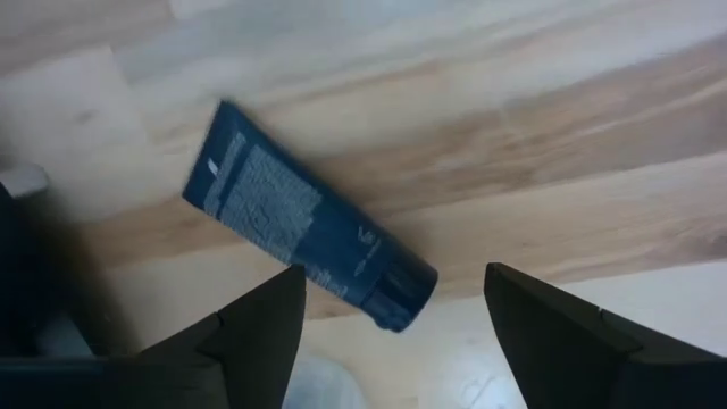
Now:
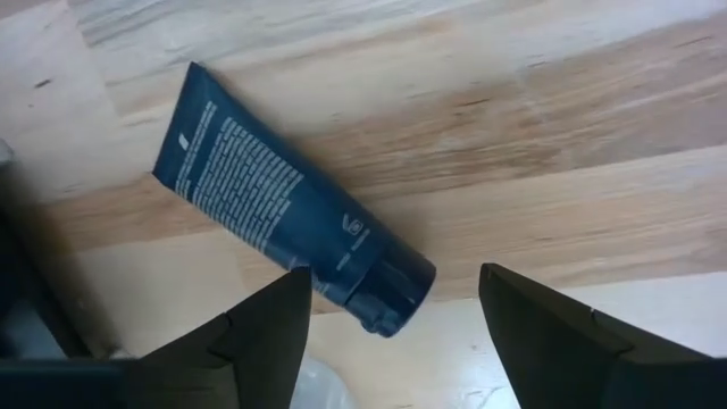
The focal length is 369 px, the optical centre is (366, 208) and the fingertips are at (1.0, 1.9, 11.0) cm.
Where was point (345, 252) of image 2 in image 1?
[361, 260]
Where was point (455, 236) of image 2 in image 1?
[452, 244]
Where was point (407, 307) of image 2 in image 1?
[414, 305]
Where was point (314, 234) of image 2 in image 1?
[333, 245]
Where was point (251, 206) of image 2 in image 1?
[277, 222]
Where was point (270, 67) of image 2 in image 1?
[291, 103]
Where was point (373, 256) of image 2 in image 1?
[384, 262]
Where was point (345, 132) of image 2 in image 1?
[356, 156]
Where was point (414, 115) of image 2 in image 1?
[414, 141]
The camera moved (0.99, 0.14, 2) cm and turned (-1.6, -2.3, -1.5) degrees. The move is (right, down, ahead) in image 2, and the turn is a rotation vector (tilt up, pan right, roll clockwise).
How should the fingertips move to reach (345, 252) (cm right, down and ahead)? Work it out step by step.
In image 1: (361, 260)
Lens distortion: small
With the camera's turn undone = (361, 260) rotated by (1.6, 2.3, 1.5) degrees = (375, 250)
Disparity in x = 375 − 345 = 30 px
Pixels from centre = 375 − 366 = 9 px
Depth = (focal length × move right − pixels from centre × move ahead) / disparity = (369 × 0.99 − 9 × 2) / 30 = (365.31 − 18) / 30 = 347.31 / 30 = 11.6 cm
Right of the camera = (x − centre x) × depth / focal length = (345 − 366) × 11.6 / 369 = -0.7 cm
Down from the camera = (y − centre y) × depth / focal length = (252 − 208) × 11.6 / 369 = 1.4 cm
Offset = (right, down, depth) − fingertips = (-0.7, 1.4, 11.6) − (1.0, 1.9, 11.0) = (-1.7, -0.5, 0.6) cm
Between the fingers? maybe
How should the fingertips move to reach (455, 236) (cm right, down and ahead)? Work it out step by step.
In image 1: (452, 244)
Lens distortion: small
With the camera's turn undone = (452, 244) rotated by (1.6, 2.3, 1.5) degrees = (467, 236)
Disparity in x = 467 − 455 = 12 px
Pixels from centre = 467 − 366 = 101 px
Depth = (focal length × move right − pixels from centre × move ahead) / disparity = (369 × 0.99 − 101 × 2) / 12 = (365.31 − 202) / 12 = 163.31 / 12 = 13.6 cm
Right of the camera = (x − centre x) × depth / focal length = (455 − 366) × 13.6 / 369 = 3.3 cm
Down from the camera = (y − centre y) × depth / focal length = (236 − 208) × 13.6 / 369 = 1.0 cm
Offset = (right, down, depth) − fingertips = (3.3, 1.0, 13.6) − (1.0, 1.9, 11.0) = (2.3, -0.9, 2.6) cm
Between the fingers? no
